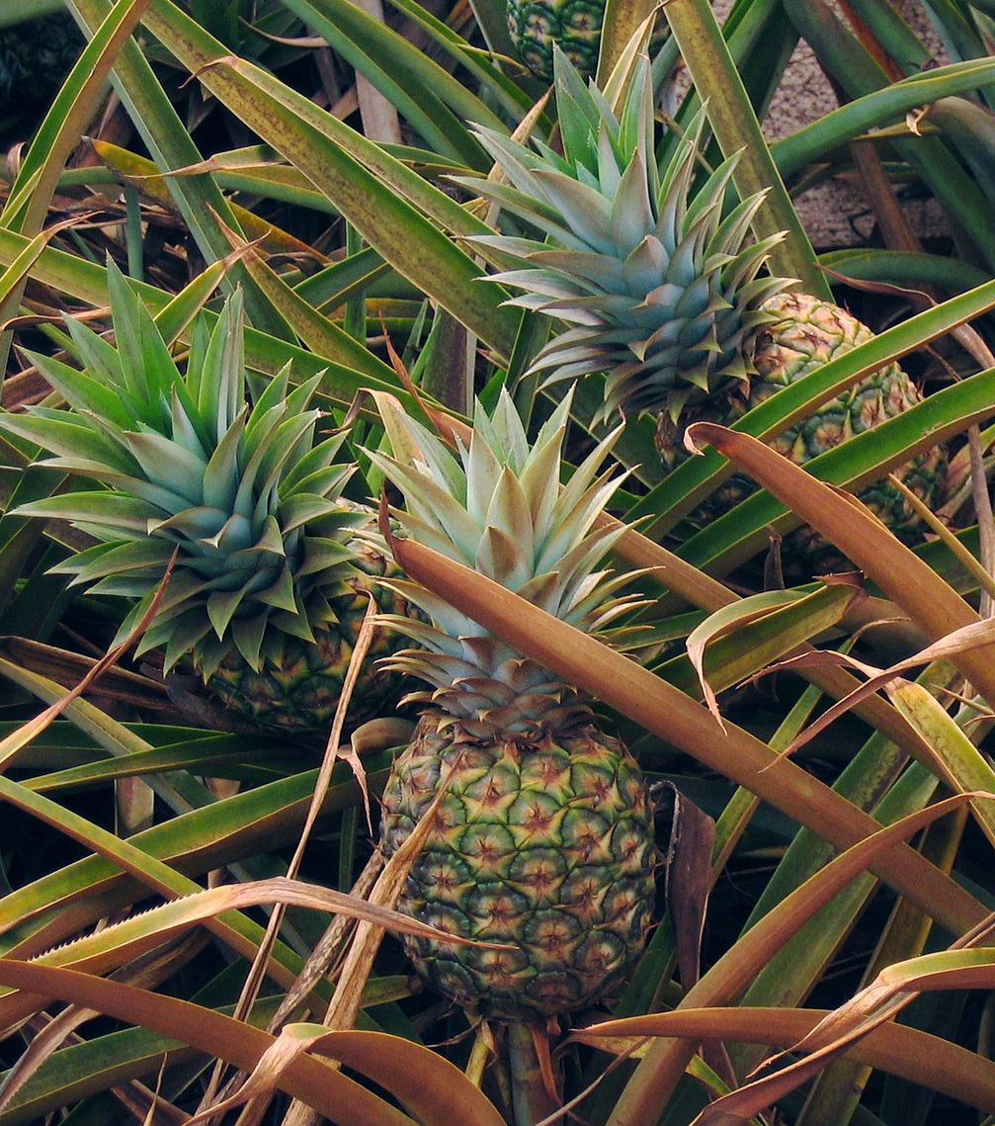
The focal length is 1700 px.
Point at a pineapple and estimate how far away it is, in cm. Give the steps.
Pixel: (515, 736)
Edges: (501, 398), (537, 1015)
Apparent span = √((537 − 501)² + (1015 − 398)²) = 618 px
Actual span ≈ 27.7 cm
Distance from the camera = focal length × actual span / apparent span = 1700 × 27.7 / 618 = 76.2 cm
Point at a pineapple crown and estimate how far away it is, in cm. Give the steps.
Pixel: (631, 251)
Edges: (557, 51), (705, 396)
Apparent span = √((705 − 557)² + (396 − 51)²) = 375 px
Actual span ≈ 19.8 cm
Distance from the camera = focal length × actual span / apparent span = 1700 × 19.8 / 375 = 89.8 cm
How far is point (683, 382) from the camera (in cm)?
92.9
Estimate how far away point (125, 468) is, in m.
0.834
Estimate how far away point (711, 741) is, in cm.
72.9
